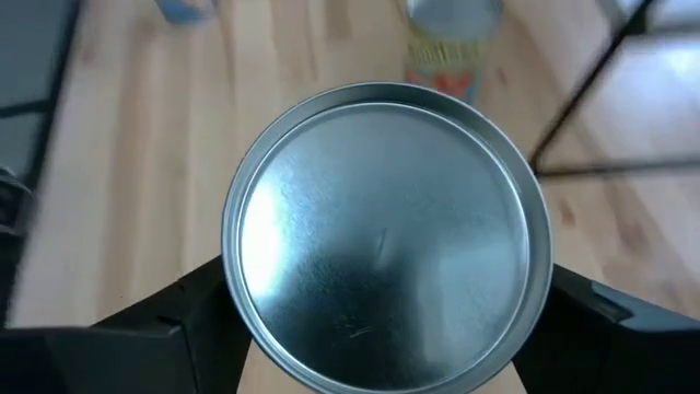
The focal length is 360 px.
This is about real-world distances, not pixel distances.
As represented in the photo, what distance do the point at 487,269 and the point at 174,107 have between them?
36.0 cm

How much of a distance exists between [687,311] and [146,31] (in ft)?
1.847

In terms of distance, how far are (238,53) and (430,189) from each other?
36.2cm

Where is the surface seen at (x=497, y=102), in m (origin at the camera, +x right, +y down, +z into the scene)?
(0.136, -0.086, 0.321)

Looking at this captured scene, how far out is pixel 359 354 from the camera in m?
0.073

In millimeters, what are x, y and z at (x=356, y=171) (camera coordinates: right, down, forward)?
(2, -6, 83)

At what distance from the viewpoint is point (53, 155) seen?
1.125 feet

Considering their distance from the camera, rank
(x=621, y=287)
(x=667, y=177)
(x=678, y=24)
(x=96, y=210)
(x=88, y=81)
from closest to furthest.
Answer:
(x=678, y=24) → (x=621, y=287) → (x=667, y=177) → (x=96, y=210) → (x=88, y=81)

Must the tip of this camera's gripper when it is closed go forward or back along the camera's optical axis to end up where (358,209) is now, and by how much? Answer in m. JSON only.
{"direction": "back", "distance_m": 0.029}

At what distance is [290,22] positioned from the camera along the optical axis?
15.53 inches

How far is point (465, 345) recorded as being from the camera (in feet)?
0.240

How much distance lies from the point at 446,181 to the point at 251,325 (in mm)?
53

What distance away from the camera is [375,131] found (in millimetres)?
85

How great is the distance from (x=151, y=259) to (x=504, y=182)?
11.29 inches

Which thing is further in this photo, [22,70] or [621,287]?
[22,70]

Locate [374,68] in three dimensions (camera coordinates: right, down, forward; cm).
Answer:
(2.7, -12.8, 35.2)

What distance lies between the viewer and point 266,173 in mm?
81

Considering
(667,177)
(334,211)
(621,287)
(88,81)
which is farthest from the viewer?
(88,81)

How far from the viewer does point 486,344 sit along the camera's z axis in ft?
0.239

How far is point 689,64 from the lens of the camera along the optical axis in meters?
0.317

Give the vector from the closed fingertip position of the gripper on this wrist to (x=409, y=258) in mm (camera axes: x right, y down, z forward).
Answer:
(3, -5, -31)

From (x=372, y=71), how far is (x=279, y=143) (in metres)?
0.293

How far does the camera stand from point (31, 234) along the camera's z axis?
12.07 inches

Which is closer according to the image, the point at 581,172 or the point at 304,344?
the point at 304,344

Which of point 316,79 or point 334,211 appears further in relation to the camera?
point 316,79

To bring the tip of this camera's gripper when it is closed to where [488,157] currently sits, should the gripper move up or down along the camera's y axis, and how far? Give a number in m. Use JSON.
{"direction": "up", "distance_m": 0.028}

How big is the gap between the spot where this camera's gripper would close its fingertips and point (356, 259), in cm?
3.3
